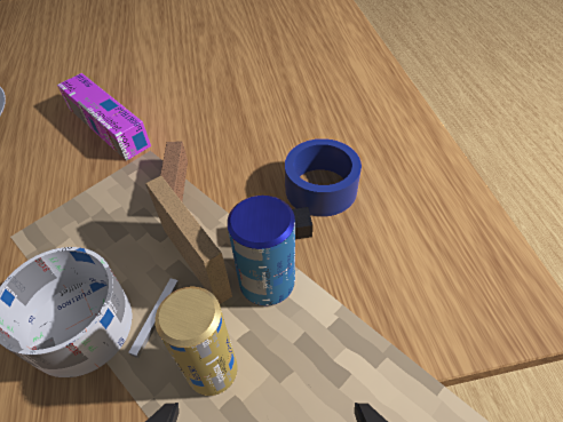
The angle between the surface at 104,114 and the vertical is 89°.
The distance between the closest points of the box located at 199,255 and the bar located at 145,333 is 2 centimetres.
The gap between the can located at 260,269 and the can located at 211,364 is 6 centimetres.
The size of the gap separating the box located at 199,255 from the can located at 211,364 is 5 centimetres.
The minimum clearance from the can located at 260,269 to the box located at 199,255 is 1 centimetre.
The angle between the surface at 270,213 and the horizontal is 0°.
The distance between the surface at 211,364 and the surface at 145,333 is 13 centimetres.
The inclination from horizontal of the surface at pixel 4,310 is 89°.
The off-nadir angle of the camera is 40°.
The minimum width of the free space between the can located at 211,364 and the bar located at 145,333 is 5 centimetres.
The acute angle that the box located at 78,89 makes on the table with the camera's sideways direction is 45°.
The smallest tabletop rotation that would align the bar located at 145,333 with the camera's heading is 20°.
